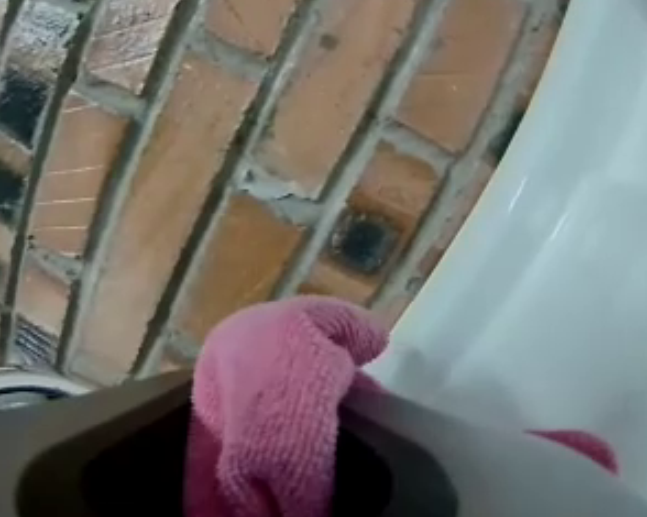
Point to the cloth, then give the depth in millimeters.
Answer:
(273, 465), 77 millimeters

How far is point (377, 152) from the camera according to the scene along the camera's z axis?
0.606ft

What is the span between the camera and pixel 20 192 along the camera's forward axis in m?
0.166

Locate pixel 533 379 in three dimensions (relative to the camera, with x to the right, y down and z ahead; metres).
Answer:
(0.109, 0.063, 0.165)

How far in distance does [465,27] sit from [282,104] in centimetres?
11.5

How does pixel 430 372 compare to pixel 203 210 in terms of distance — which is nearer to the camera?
pixel 203 210

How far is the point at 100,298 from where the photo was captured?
202 millimetres

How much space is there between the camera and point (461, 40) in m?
0.165

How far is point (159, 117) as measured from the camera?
16.3 centimetres

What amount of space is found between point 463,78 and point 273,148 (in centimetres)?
11.6

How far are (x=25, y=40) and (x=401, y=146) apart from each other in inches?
9.73

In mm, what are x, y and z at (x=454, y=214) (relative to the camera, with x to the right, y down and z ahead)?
(80, -25, 204)

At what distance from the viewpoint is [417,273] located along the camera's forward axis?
216mm

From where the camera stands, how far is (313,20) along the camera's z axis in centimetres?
15.4

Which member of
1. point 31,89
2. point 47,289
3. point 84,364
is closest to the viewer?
point 31,89

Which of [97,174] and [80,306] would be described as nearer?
[97,174]

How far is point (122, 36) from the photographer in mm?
141

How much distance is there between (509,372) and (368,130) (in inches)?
5.98
